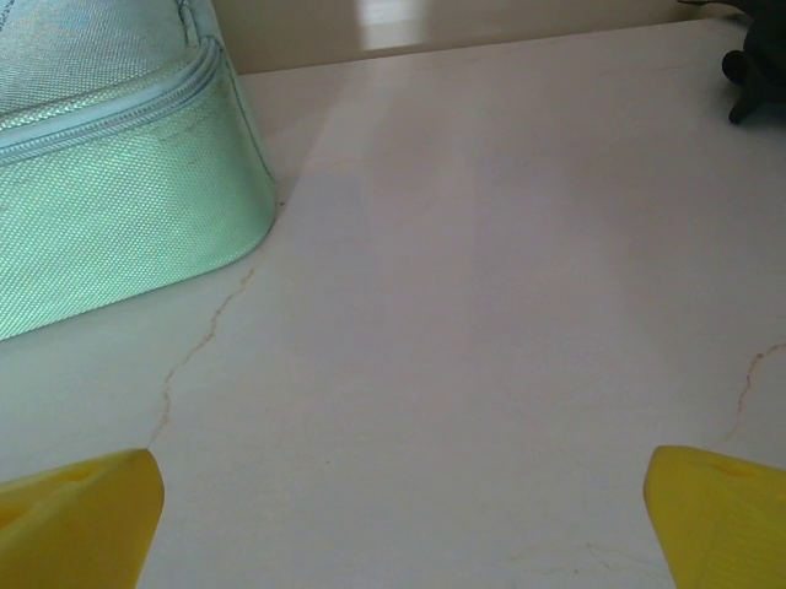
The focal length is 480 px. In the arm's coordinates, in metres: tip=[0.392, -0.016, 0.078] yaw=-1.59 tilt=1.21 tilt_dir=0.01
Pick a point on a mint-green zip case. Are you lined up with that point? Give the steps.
Mint-green zip case: pixel (111, 209)
Going straight down, the gripper lands at: (420, 564)
Gap right in the picture ~ -0.114 m
Gap up in the picture ~ 0.115 m
Picture right, in the arm's axes = (cos(yaw), sin(yaw)) = (cos(-1.59), sin(-1.59)) = (-0.019, -1.000)
Picture up, in the arm's axes = (-sin(yaw), cos(yaw)) = (1.000, -0.019)
Move = gap right * picture right + gap up * picture up = -0.114 * (-0.019, -1.000) + 0.115 * (1.000, -0.019) = (0.117, 0.112) m
New position = tip + move = (0.392, -0.016) + (0.117, 0.112) = (0.509, 0.096) m
Distance to move = sqrt(0.117**2 + 0.112**2) = 0.162 m
Lined up (within 0.02 m)? 0.162 >= 0.02, so no
